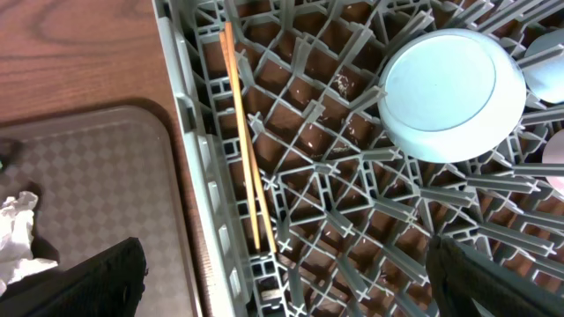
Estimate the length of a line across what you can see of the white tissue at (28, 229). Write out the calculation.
Physical size ≈ 8.9 cm
Opposite edges: (28, 192), (28, 275)
Apparent size = 275 - 192 = 83 px
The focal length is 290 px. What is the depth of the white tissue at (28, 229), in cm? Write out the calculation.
Depth = focal length * physical size / apparent size = 290 * 8.9 / 83 = 31.1 cm
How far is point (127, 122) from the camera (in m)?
0.320
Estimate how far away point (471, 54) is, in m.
0.219
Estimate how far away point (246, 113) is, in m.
0.324
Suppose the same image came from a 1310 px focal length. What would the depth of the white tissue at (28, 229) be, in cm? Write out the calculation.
Depth = focal length * physical size / apparent size = 1310 * 8.9 / 83 = 140.5 cm
